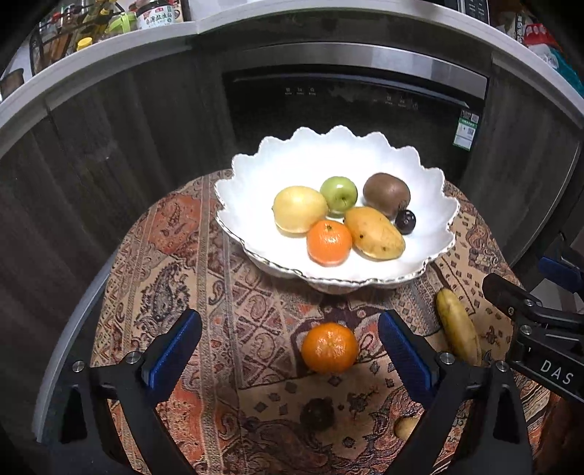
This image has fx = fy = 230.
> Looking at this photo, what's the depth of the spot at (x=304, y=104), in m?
0.426 meters
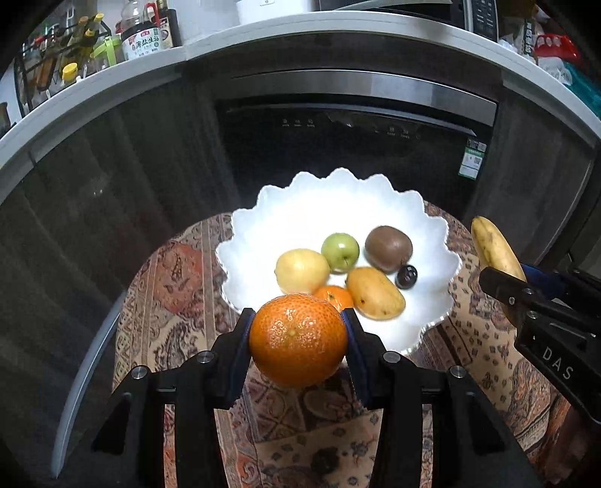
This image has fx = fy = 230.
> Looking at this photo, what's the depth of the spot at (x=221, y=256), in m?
0.256 meters
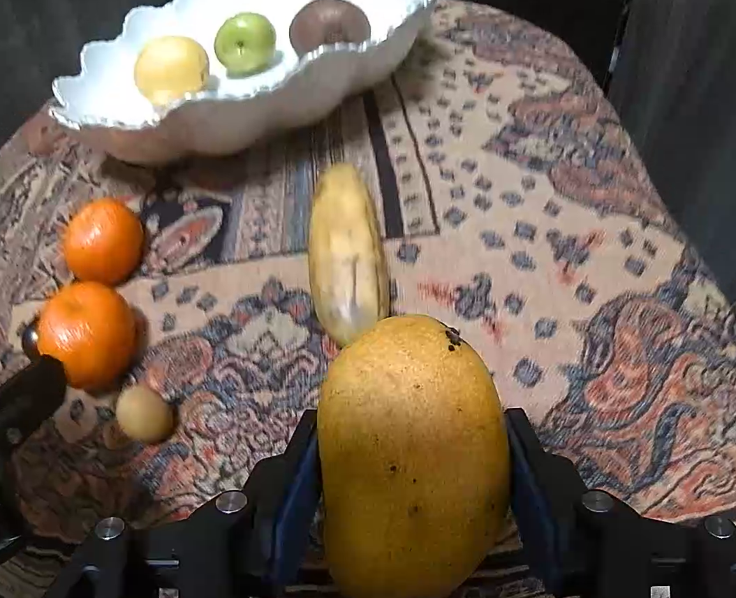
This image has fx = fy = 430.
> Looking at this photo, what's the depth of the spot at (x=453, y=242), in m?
0.187 meters
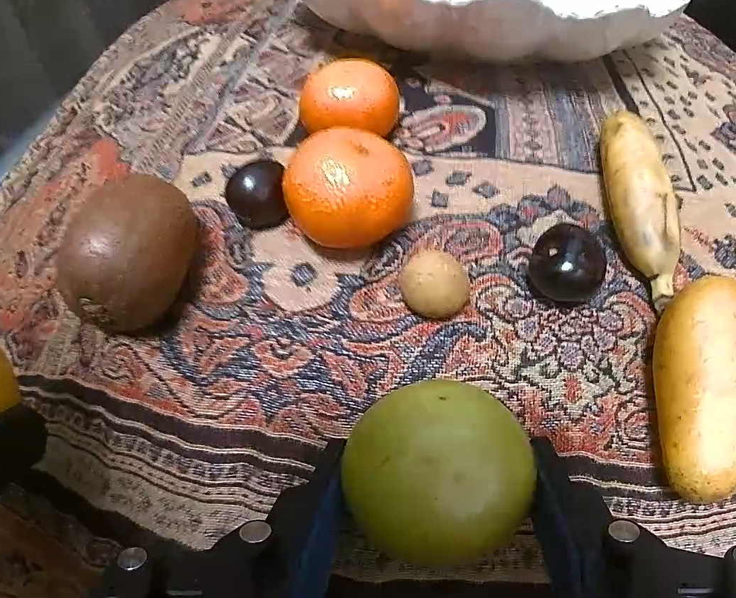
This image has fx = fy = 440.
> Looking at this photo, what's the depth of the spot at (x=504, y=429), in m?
0.089 meters
